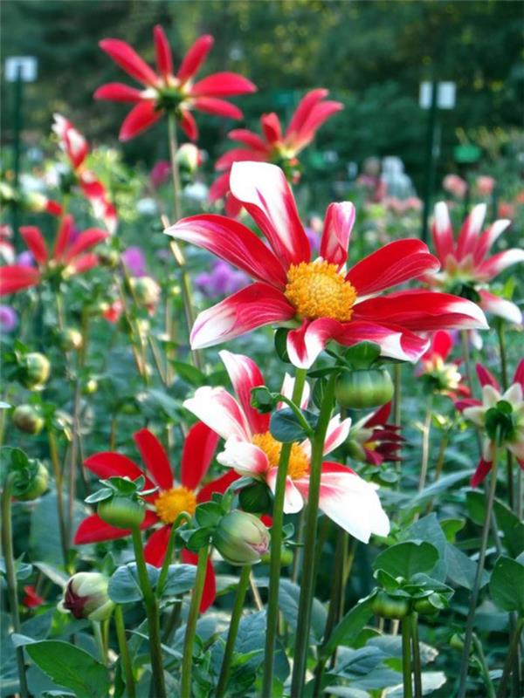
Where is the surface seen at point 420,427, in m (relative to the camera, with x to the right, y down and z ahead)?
(0.17, 0.09, 1.20)

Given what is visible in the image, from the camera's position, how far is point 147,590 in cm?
60

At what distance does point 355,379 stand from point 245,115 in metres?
15.8

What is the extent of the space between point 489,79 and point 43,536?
15.5 meters

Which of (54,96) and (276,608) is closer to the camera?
(276,608)

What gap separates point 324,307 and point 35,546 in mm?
581

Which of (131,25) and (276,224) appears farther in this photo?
(131,25)

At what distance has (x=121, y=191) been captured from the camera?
4.66 ft

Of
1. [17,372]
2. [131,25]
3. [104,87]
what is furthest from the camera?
[131,25]

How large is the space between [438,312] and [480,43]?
15.8 metres

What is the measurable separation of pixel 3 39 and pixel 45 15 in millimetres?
961

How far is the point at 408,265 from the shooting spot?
1.98 feet

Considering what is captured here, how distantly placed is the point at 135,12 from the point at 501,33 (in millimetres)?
7450

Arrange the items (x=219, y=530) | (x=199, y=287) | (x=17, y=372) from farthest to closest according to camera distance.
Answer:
(x=199, y=287) → (x=17, y=372) → (x=219, y=530)

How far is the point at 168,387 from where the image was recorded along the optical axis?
4.10ft

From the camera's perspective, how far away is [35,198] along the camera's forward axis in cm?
153

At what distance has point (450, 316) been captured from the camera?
588 millimetres

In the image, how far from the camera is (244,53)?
19016mm

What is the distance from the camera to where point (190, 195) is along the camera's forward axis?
464cm

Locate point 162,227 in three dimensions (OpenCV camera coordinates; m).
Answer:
(-0.11, -0.14, 1.24)

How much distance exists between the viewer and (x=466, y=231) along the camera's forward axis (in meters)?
1.10

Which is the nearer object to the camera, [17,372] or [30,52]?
[17,372]

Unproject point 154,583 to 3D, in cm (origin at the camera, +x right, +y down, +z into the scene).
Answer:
(-6, 14, 64)
